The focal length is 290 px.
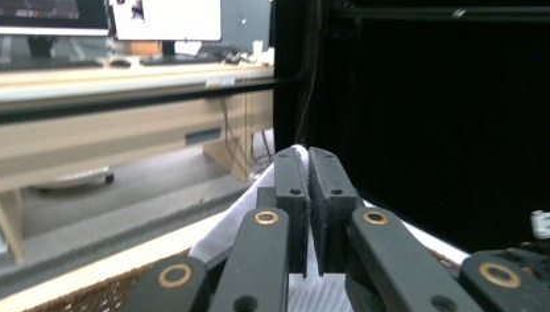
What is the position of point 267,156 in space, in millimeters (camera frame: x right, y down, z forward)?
(-56, 5, 2045)

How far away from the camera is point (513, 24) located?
37.45 inches

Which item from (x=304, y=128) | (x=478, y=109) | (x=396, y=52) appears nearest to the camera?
(x=478, y=109)

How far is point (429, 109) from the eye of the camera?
1.242 meters

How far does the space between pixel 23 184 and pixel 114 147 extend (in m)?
0.368

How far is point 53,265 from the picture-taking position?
120.3cm

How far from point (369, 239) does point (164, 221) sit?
5.192ft

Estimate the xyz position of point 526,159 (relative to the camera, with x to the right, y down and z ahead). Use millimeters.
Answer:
(905, 12, 1025)

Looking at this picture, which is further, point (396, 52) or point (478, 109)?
point (396, 52)

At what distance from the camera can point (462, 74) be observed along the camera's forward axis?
1111mm

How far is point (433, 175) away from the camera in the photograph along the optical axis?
4.250ft

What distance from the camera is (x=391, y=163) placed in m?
1.450

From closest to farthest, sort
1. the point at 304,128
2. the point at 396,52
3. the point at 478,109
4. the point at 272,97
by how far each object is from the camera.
the point at 478,109 → the point at 396,52 → the point at 304,128 → the point at 272,97

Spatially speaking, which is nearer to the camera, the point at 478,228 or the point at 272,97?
the point at 478,228

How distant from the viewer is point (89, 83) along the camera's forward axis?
3.710 feet

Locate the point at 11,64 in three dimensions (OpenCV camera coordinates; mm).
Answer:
(-1203, -418, 1291)

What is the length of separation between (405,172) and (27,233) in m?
1.860

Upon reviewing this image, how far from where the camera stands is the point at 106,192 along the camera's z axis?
1.711 metres

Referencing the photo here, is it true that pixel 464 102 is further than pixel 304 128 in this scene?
No

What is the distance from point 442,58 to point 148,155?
4.645 ft

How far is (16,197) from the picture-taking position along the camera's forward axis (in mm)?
1483

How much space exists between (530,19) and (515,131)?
0.373 meters

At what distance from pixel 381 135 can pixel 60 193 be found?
186.1cm
